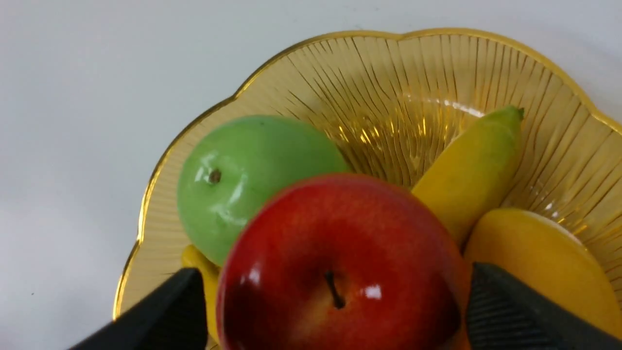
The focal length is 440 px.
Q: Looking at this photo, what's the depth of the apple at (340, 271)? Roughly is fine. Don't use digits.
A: one hundred eleven millimetres
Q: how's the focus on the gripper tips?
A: The gripper tips look dark and blurry.
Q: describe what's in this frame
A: A gold-tinted, ribbed bowl with a scalloped rim sits on a pale surface holding a red apple, a round green fruit and some yellow fruit, with dark gripper fingertips on either side of the apple.
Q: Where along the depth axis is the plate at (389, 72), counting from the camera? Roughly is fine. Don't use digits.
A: two hundred thirty-six millimetres
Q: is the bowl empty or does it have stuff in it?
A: It has several pieces of fruit in it.
